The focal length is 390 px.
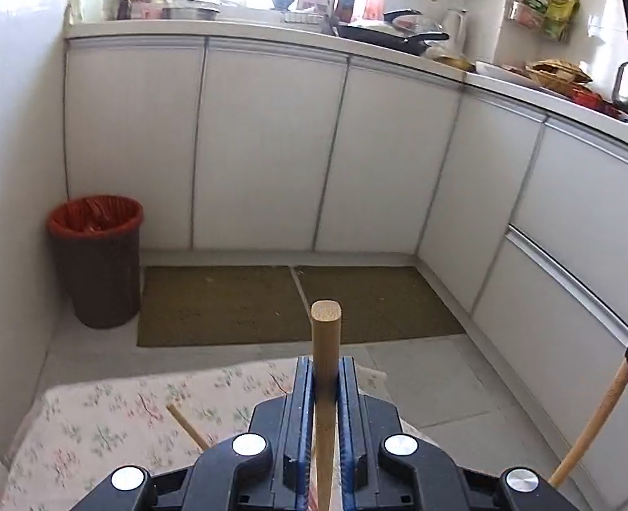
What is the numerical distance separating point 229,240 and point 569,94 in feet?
4.16

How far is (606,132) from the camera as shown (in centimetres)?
63.4

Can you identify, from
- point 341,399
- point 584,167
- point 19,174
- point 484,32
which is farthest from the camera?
point 484,32

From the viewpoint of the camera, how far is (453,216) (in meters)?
1.22

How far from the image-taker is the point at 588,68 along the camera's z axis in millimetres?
1135

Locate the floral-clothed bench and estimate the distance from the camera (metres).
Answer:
(88, 443), 0.414 metres

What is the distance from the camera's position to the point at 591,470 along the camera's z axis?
62.7 centimetres

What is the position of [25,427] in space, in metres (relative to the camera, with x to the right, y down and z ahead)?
(-0.454, 0.258, 0.440)

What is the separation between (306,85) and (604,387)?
108.1 centimetres

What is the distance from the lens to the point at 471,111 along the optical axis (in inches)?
43.73

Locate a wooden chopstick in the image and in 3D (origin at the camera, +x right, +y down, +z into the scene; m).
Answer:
[326,405], at (0.003, 0.044, 0.110)

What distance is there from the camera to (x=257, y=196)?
1.18 metres

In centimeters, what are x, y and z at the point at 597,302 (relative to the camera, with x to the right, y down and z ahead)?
(61.9, 9.5, 68.5)

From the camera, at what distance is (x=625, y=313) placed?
0.61 m

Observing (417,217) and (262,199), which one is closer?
(262,199)

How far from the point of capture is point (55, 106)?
81.6 centimetres

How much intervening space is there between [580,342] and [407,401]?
1.491ft

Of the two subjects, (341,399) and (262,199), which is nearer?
(341,399)

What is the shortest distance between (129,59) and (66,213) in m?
0.44
